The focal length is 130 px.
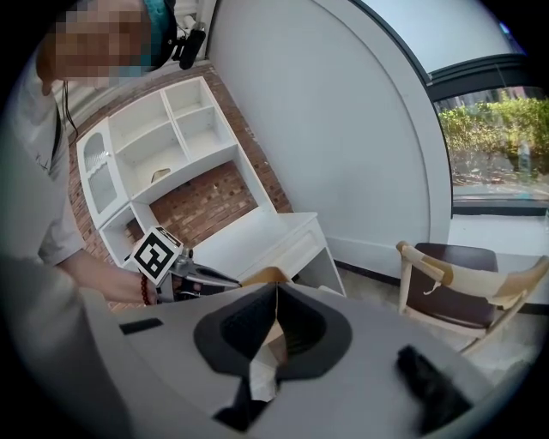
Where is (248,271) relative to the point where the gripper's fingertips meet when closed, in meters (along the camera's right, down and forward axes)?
(-0.085, 0.113, 0.296)

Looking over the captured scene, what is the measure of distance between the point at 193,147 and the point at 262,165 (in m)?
0.597

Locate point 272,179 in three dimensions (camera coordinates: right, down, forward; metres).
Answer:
(-0.040, -0.385, 1.185)

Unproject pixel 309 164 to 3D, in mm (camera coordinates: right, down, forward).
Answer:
(216, -374, 805)

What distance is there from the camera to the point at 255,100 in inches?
31.52

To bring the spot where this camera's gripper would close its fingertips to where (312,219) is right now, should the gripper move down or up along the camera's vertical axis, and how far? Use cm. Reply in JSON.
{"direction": "up", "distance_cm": 5.5}

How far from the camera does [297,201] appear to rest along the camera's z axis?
116.4 cm

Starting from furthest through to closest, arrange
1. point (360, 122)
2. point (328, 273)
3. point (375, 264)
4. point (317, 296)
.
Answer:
point (375, 264)
point (328, 273)
point (360, 122)
point (317, 296)

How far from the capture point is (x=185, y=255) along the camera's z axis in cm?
20.8

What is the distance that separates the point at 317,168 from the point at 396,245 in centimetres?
65.9

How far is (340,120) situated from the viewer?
0.483 meters

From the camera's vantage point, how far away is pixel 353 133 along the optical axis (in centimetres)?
47.7

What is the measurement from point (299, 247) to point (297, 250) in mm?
17

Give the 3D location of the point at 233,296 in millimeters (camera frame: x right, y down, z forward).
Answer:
(-28, 49, 75)

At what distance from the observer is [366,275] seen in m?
0.862

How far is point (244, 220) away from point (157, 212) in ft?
2.228

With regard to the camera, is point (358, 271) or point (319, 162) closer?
point (319, 162)

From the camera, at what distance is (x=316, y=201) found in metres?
0.963

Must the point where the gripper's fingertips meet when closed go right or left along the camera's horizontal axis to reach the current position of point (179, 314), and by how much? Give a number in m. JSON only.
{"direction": "left", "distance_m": 0.039}

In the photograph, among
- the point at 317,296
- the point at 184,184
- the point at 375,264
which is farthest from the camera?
the point at 184,184

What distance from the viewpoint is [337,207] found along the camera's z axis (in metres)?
0.816

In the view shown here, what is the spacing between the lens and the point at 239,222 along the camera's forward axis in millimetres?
966

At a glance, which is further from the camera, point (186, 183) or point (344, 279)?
point (344, 279)

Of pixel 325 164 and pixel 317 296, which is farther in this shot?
pixel 325 164

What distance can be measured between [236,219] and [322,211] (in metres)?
0.697

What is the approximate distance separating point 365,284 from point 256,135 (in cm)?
157.9

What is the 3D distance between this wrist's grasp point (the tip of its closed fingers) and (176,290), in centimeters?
18.3
